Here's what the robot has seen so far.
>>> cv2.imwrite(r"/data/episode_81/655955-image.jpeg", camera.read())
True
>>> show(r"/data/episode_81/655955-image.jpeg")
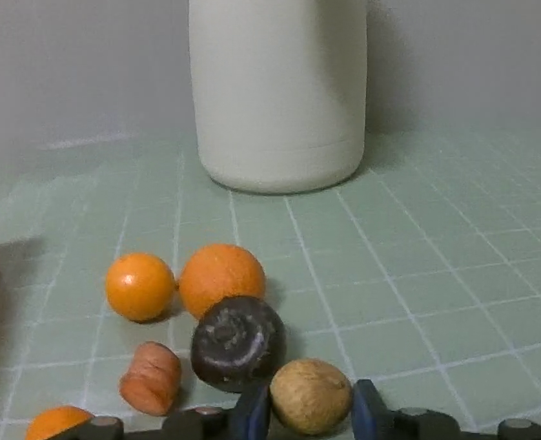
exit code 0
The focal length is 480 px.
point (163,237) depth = 11.8 in
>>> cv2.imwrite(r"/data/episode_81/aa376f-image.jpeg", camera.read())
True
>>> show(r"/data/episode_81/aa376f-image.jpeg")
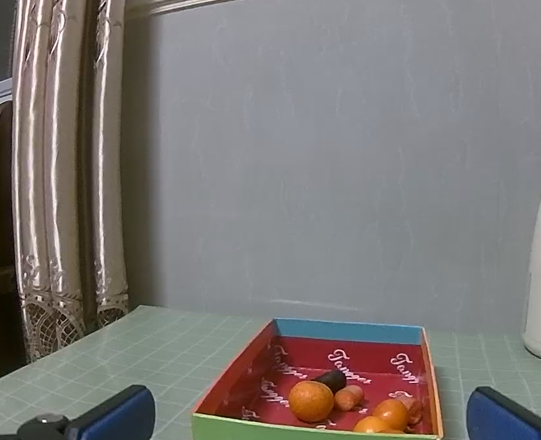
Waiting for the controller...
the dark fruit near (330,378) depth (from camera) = 16.7 in
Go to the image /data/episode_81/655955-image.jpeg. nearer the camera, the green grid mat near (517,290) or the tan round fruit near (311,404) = The tan round fruit
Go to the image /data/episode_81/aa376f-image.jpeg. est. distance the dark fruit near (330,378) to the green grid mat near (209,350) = 8.3 in
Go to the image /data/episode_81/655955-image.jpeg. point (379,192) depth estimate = 13.4 in
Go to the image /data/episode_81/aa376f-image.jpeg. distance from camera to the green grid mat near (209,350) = 23.2 in
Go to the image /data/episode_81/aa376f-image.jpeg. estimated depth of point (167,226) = 32.8 in
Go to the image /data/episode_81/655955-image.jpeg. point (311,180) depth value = 13.3 in
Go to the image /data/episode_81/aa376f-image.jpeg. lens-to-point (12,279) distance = 30.7 in
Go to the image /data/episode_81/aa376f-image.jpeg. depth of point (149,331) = 26.2 in
